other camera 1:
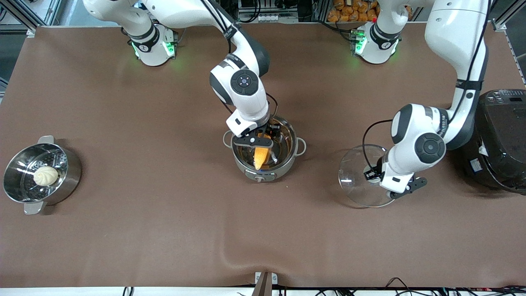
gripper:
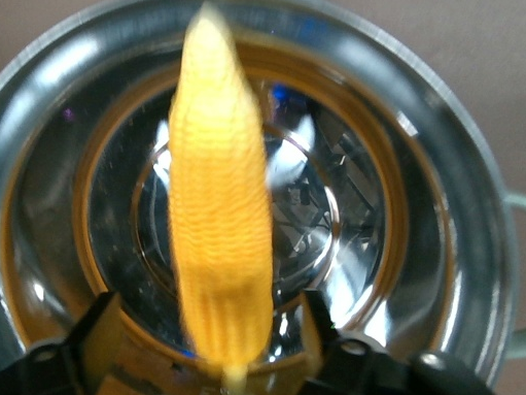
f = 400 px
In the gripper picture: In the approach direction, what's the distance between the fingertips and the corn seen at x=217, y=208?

7 mm

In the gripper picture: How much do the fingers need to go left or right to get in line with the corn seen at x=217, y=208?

2 mm right

